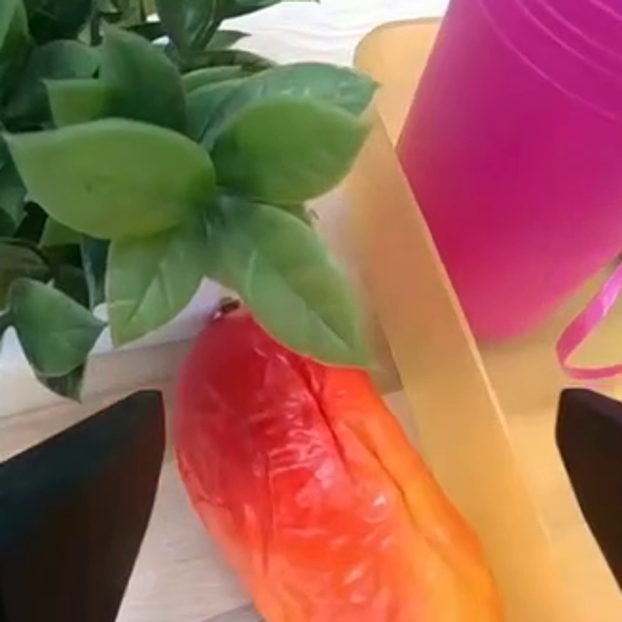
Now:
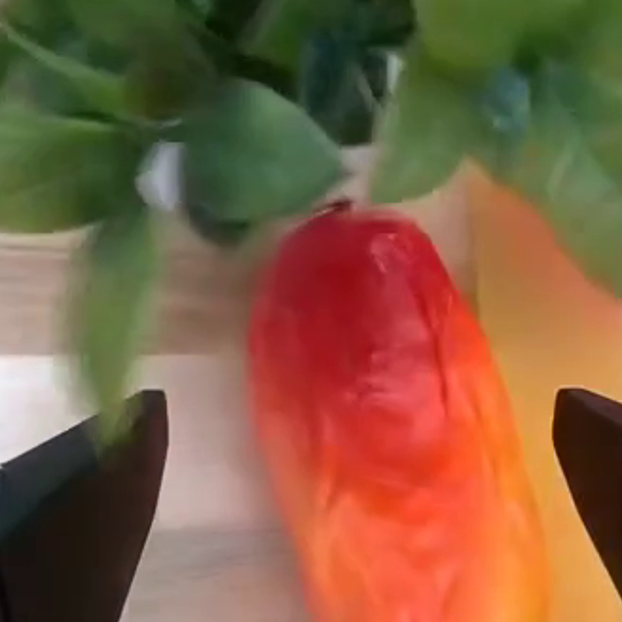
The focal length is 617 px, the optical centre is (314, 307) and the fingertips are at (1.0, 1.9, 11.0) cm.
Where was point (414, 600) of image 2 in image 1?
out of view
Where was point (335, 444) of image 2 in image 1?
[255, 514]
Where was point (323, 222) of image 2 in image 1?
[216, 327]
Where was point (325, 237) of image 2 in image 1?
[218, 340]
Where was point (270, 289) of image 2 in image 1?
[179, 400]
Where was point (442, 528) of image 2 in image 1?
[367, 562]
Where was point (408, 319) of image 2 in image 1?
[293, 390]
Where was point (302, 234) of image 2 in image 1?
[201, 342]
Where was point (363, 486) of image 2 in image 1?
[287, 544]
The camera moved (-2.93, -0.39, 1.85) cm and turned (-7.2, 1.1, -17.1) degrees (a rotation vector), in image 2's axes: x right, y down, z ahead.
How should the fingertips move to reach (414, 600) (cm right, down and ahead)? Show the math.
Match in image 1: out of view, so can't triangulate
Depth ≈ 11.4 cm
Right of the camera = (x − centre x) × depth ÷ focal length = (414 − 314) × 11.4 ÷ 617 = 1.8 cm
Down from the camera = (y − centre y) × depth ÷ focal length = (600 − 307) × 11.4 ÷ 617 = 5.4 cm
From the fingertips = (right, down, depth) − fingertips = (1.8, 5.4, 11.4) − (1.0, 1.9, 11.0) = (0.8, 3.5, 0.4) cm
Between the fingers? no
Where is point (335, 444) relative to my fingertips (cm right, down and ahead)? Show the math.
Match in image 1: (255, 514)
Lens distortion: small
Without the rotation = (255, 514) rotated by (7.2, -1.1, 17.1) degrees = (200, 405)
Parallax in x = 200 − 335 = -135 px
Pixels from centre = 200 − 314 = -114 px
Depth = (focal length × move right − pixels from centre × move ahead) ÷ parallax = (617 × (-2.93) − (-114) × 1.85) ÷ (-135) = (-1807.81 − (-210.9)) ÷ (-135) = -1596.91 ÷ (-135) = 11.8 cm
Right of the camera = (x − centre x) × depth ÷ focal length = (335 − 314) × 11.8 ÷ 617 = 0.4 cm
Down from the camera = (y − centre y) × depth ÷ focal length = (444 − 307) × 11.8 ÷ 617 = 2.6 cm
From the fingertips = (right, down, depth) − fingertips = (0.4, 2.6, 11.8) − (1.0, 1.9, 11.0) = (-0.6, 0.7, 0.8) cm
Between the fingers? maybe
